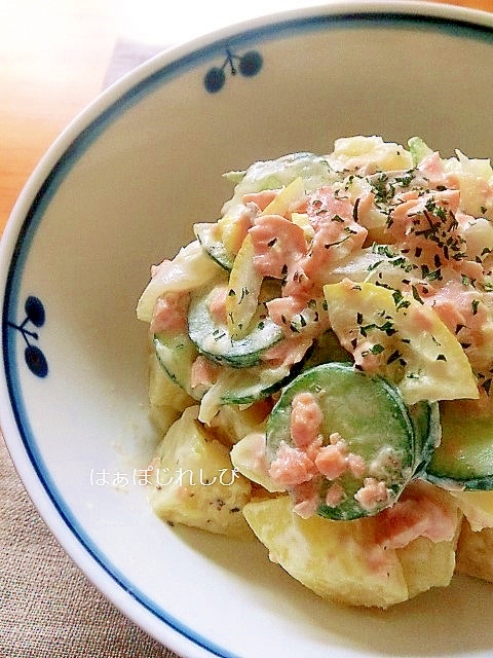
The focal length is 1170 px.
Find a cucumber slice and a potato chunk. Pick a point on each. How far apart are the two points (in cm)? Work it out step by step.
Cucumber slice: pixel (358, 433), depth ≈ 22.4 cm
Potato chunk: pixel (350, 555), depth ≈ 22.8 cm
Gap across the image ≈ 2.4 cm
Depth gap = 22.8 - 22.4 = 0.4 cm
Total distance = √(gap across the image² + depth gap²) = √(2.4² + 0.4²) = 2.4 cm
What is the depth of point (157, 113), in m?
0.293
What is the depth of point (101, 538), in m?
0.235
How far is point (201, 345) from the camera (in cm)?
24.7
